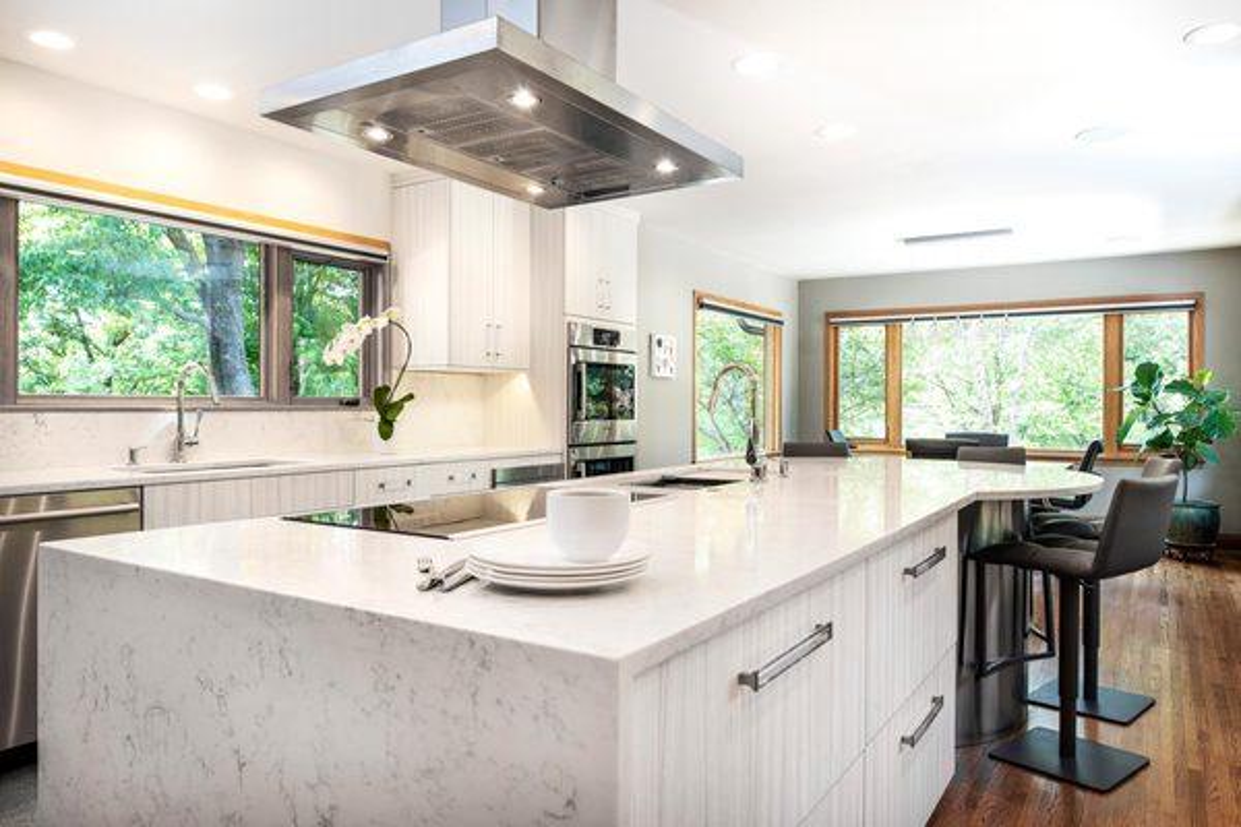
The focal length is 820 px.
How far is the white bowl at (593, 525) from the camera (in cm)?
108.5
